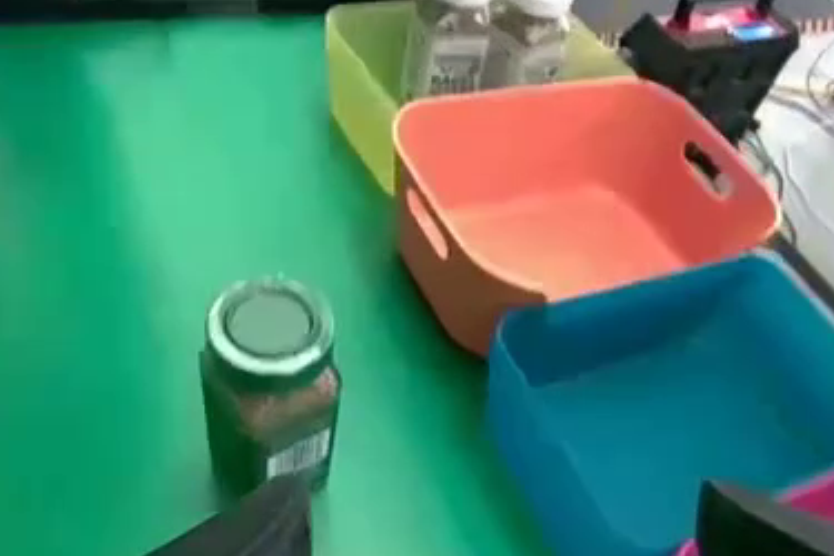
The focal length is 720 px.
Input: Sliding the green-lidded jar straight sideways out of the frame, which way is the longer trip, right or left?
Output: right
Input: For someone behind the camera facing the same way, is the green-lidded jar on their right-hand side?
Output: no
